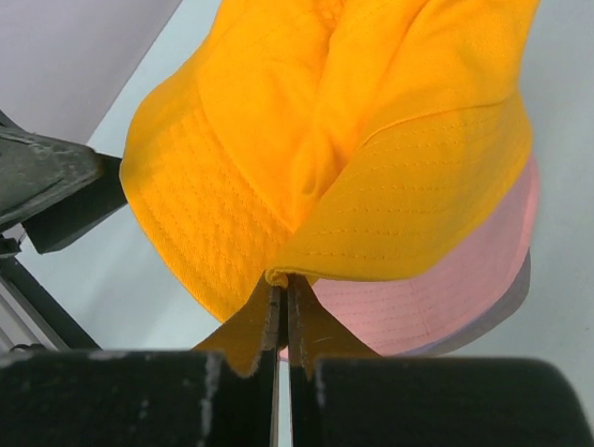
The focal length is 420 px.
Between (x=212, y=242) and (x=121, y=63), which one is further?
(x=121, y=63)

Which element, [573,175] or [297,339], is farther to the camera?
[573,175]

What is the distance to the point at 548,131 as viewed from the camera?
1.286 feet

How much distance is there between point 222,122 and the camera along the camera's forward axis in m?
0.230

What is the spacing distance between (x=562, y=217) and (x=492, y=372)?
1.284 feet

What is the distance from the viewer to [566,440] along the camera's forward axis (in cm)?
3.2

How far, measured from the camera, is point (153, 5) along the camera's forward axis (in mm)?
656

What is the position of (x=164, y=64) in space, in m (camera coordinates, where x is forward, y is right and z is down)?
(0.606, -0.191, -0.229)

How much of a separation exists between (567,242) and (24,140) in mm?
389

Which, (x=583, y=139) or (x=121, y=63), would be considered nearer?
(x=583, y=139)

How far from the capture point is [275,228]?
0.692 feet

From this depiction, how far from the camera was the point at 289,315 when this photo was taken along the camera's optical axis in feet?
0.348

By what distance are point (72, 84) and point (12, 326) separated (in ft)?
1.148

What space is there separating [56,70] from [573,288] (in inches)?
26.35

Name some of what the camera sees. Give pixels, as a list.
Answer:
- lavender hat (506, 298)

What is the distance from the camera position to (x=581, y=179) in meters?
0.369

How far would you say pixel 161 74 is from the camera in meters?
0.603

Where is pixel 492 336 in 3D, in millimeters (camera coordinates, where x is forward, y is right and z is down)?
(354, 163, 93)
